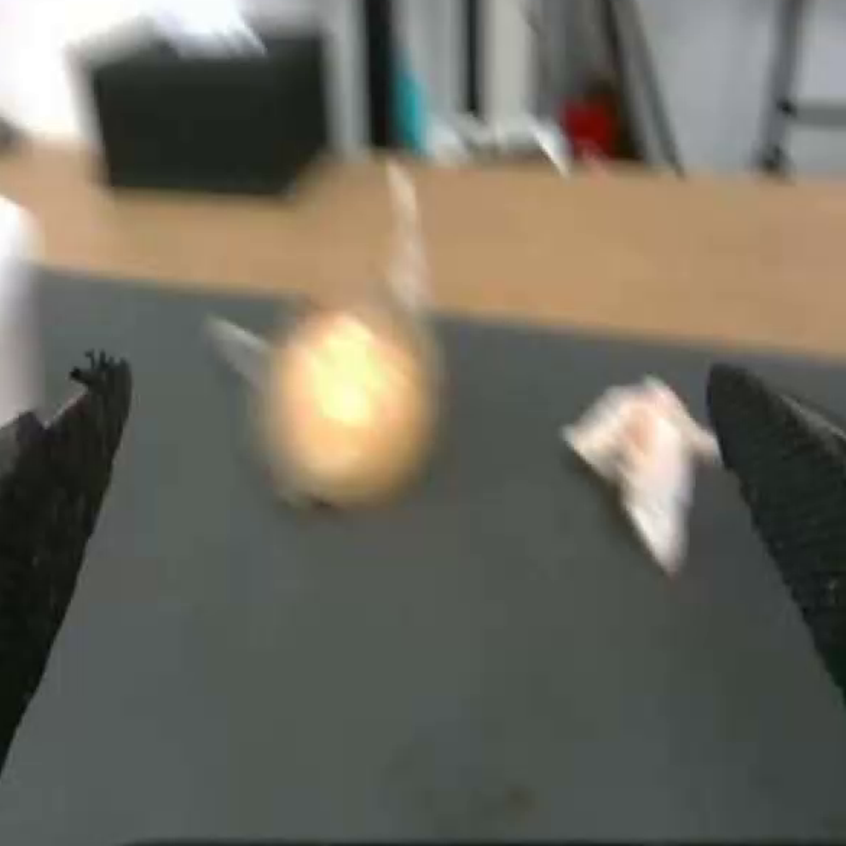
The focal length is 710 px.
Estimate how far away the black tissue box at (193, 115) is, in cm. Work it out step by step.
Physical span ≈ 20.7 cm
Endpoints: (96, 119), (325, 110)
Span in pixels = √((325 - 96)² + (119 - 110)²) = 229 px
Depth = focal length × physical span / span in pixels = 710 × 20.7 / 229 = 64.2 cm
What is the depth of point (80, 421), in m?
0.105
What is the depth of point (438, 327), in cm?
43.8
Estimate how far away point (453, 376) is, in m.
0.397
